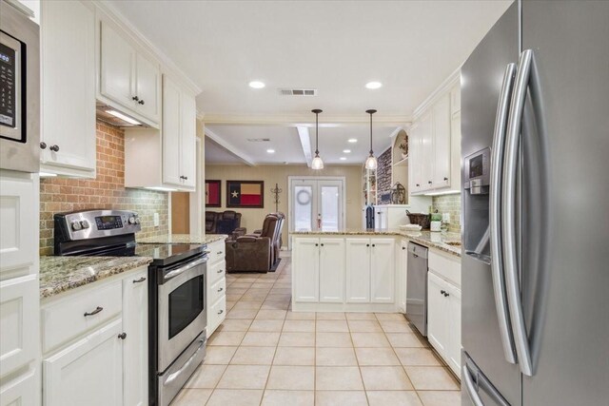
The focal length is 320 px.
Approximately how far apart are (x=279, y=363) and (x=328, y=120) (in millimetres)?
3023

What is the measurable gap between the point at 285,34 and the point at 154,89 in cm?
111

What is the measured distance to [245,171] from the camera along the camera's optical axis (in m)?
9.27

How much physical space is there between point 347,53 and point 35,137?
221 cm

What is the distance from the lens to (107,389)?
1.41 m

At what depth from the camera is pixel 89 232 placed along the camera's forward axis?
6.57ft

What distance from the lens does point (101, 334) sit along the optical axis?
138 centimetres

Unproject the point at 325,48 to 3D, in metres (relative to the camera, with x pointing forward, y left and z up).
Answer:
(2.46, -0.17, 1.20)

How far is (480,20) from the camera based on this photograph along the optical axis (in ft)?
6.83

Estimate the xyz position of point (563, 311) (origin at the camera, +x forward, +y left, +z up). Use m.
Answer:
(0.64, -0.52, -0.22)

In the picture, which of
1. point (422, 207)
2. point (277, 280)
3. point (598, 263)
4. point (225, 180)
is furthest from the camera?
point (225, 180)

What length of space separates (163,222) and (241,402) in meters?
1.98

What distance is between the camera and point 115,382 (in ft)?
4.84

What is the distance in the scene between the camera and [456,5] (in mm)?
1929

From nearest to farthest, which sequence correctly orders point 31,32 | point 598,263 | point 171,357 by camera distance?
1. point 598,263
2. point 31,32
3. point 171,357

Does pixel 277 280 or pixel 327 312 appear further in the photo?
pixel 277 280

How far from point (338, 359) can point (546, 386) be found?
6.59ft

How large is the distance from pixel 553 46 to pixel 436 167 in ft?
9.38

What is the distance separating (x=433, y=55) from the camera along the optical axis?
2.58 m

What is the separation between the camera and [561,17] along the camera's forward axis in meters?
0.65

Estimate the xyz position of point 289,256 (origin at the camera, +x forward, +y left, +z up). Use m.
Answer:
(7.66, 0.35, -1.28)

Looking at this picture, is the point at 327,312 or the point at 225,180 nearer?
the point at 327,312

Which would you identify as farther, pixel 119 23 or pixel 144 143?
pixel 144 143
